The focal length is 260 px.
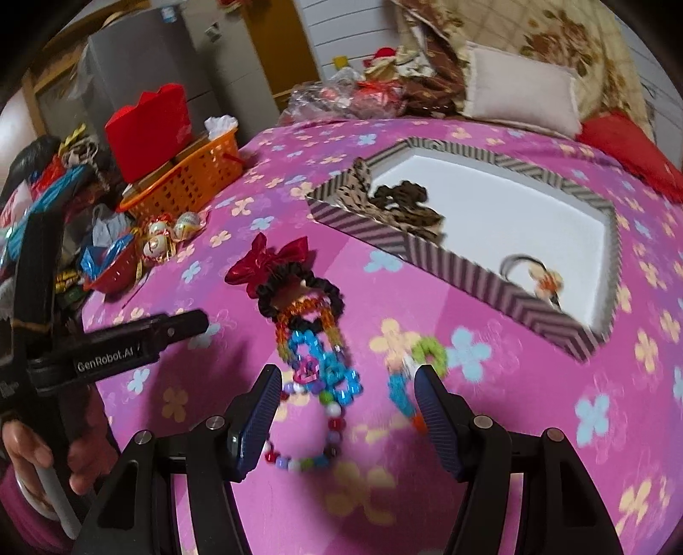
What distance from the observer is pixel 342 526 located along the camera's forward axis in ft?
0.383

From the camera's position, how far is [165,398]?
204 mm

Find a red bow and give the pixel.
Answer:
(265, 260)

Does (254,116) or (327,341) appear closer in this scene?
(327,341)

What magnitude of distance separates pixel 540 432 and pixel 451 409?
4.27 inches

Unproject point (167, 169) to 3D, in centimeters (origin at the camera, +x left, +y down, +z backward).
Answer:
(35.5, -27.0, -39.1)

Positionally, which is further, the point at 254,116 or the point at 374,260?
the point at 254,116

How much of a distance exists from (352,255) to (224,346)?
152mm

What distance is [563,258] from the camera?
189mm

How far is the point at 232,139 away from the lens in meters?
0.468

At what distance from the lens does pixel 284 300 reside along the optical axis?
0.748 feet

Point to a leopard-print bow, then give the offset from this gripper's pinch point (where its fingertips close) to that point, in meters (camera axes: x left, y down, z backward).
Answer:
[376,200], offset (-0.035, -0.152, -0.148)

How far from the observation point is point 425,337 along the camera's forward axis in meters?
0.173

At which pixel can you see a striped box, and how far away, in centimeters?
[490, 278], 16.3 centimeters

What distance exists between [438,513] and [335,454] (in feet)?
0.249

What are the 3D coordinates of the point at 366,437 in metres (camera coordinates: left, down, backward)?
(-0.014, 0.085, -0.151)

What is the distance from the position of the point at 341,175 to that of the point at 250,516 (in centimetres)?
36.3

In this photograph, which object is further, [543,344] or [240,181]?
[240,181]

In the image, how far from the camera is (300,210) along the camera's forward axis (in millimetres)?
345

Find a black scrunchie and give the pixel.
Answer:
(298, 294)

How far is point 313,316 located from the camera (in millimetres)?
223

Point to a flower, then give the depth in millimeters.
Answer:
(542, 278), 179 millimeters
